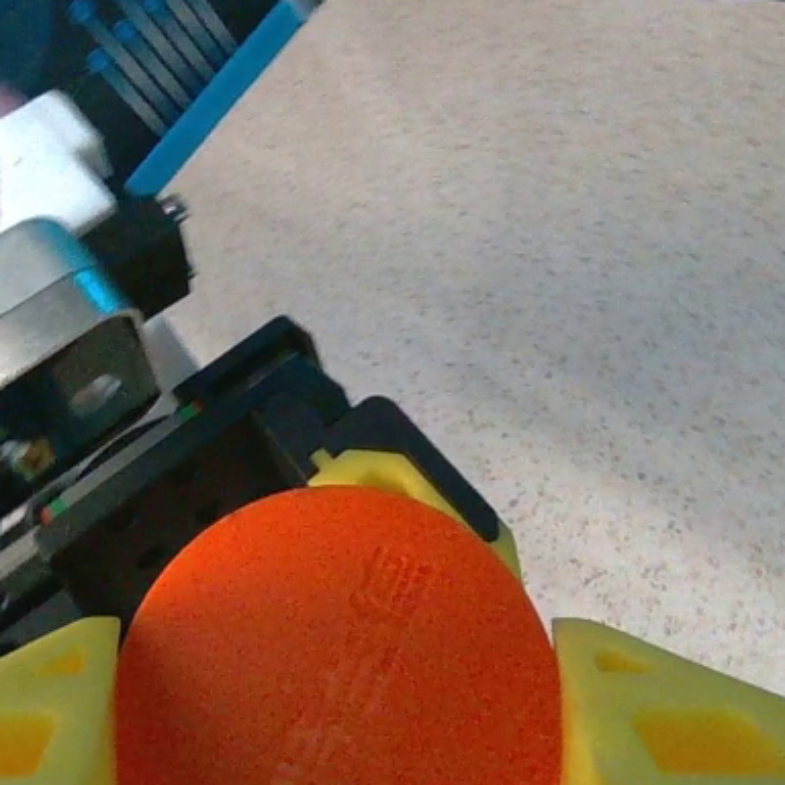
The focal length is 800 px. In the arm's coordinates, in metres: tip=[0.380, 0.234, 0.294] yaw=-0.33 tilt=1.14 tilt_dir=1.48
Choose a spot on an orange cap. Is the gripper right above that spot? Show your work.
Orange cap: pixel (338, 671)
Where the gripper would land: (341, 671)
Offset right in the image ≈ 0.005 m
Offset up in the image ≈ -0.002 m
Image right, in the arm's axes = (cos(yaw), sin(yaw)) = (cos(-0.33), sin(-0.33)) = (0.946, -0.324)
Image up, in the arm's axes = (-sin(yaw), cos(yaw)) = (0.324, 0.946)
Move = offset right × image right + offset up × image up = 0.005 × (0.946, -0.324) + (-0.002) × (0.324, 0.946) = (0.004, -0.004) m
New position = tip + move = (0.380, 0.234) + (0.004, -0.004) = (0.384, 0.230) m
Distance to move = √(0.004² + (-0.004)²) = 0.006 m
Lined up (within 0.02 m)? 0.006 < 0.02, so yes
